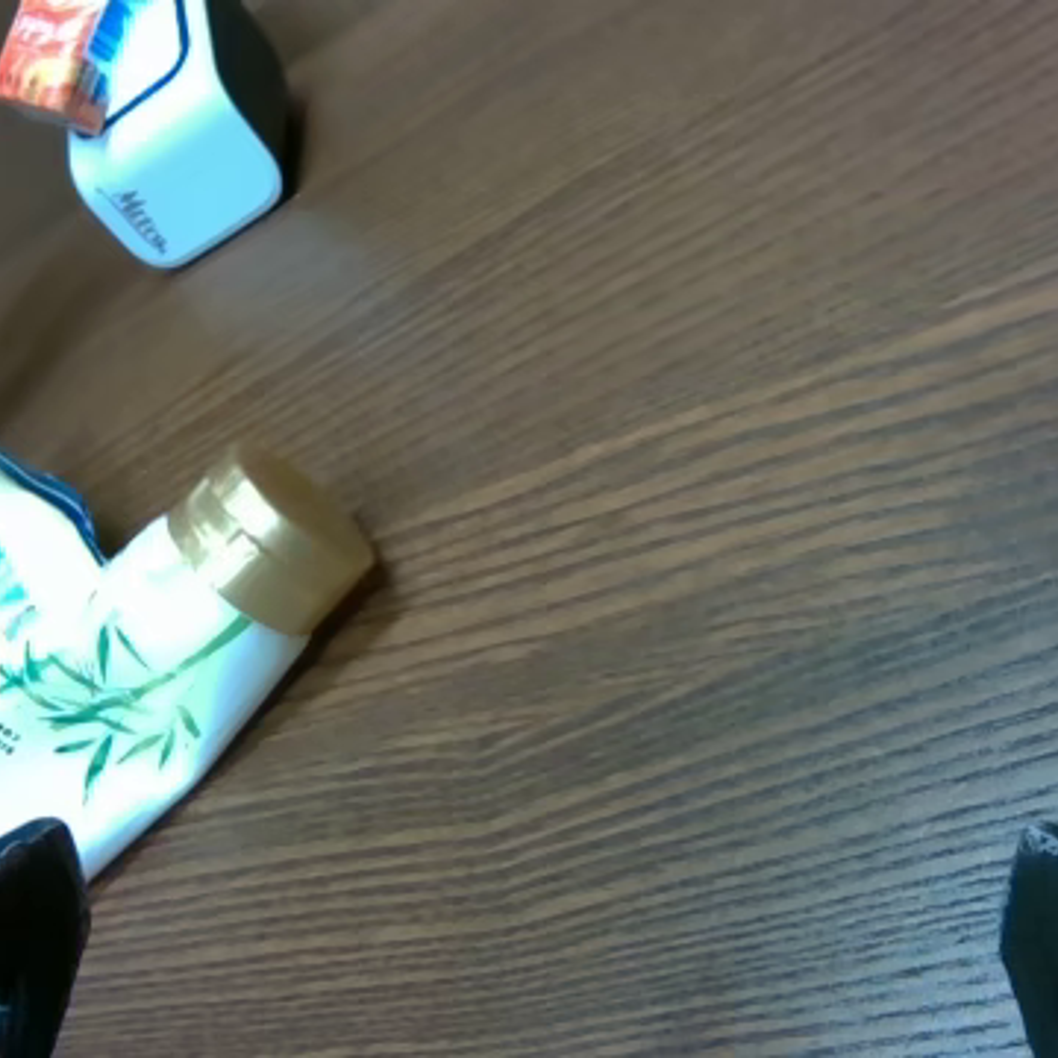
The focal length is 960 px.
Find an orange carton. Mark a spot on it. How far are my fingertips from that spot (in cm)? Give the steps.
Where the fingertips would meet: at (536, 875), depth: about 9.5 cm
Orange carton: at (66, 57), depth: about 41.6 cm
Ahead = object depth - fingertip depth = 41.6 - 9.5 = 32.1 cm
Right of the fingertips: about -20.8 cm
Down from the fingertips: about -24.1 cm
Distance = sqrt(ahead^2 + right^2 + down^2) = sqrt(32.1^2 + (-20.8)^2 + (-24.1)^2) = 45.2 cm
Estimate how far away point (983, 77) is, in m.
0.243
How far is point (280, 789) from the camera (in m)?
0.238
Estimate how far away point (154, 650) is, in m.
0.232
